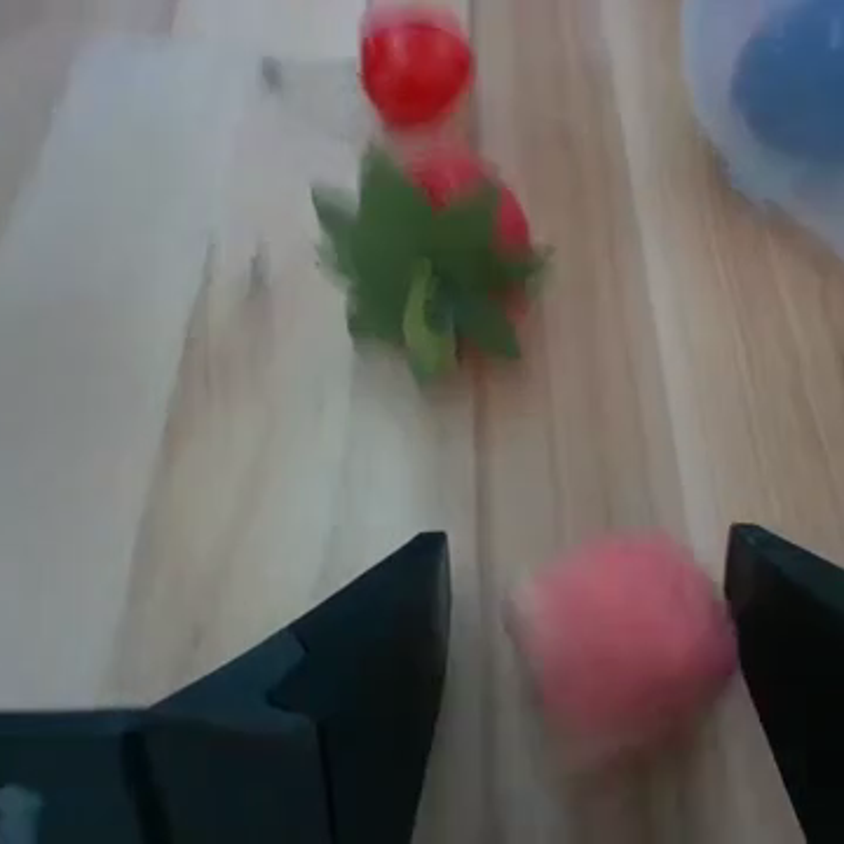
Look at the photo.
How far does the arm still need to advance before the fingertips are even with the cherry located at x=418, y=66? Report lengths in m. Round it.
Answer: 0.08
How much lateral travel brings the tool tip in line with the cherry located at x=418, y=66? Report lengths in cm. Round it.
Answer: 3 left
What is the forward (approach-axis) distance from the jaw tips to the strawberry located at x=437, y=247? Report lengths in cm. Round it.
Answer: 2
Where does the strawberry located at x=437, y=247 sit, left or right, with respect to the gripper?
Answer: left
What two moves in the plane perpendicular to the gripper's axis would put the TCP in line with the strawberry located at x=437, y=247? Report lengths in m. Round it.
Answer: 0.02 left, then 0.04 up
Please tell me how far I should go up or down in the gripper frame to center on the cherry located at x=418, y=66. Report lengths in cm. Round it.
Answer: 7 up
